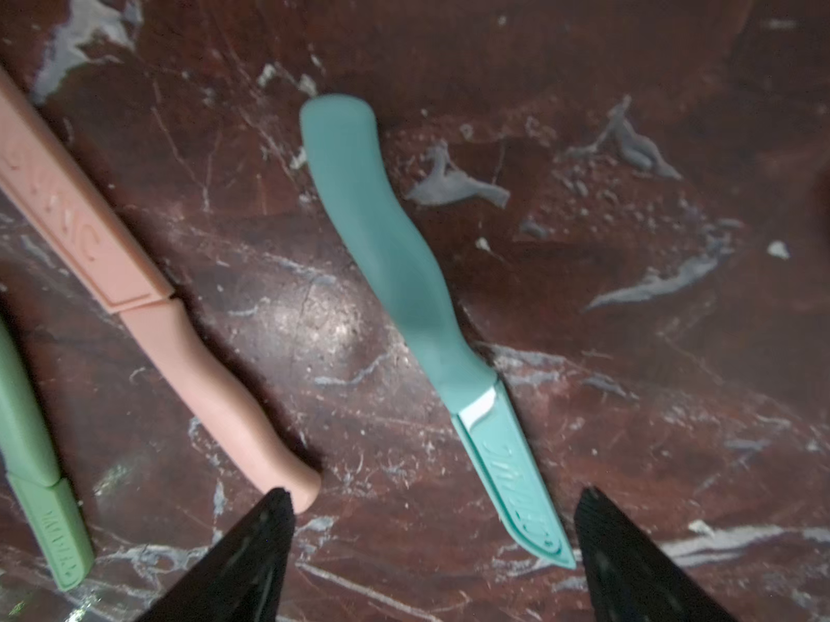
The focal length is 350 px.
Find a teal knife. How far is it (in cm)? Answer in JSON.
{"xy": [405, 280], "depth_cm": 9.4}
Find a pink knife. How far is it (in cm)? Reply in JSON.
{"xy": [147, 301], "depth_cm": 10.5}
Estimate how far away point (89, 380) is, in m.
0.13
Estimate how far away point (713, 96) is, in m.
0.08
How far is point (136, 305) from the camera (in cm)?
10.5
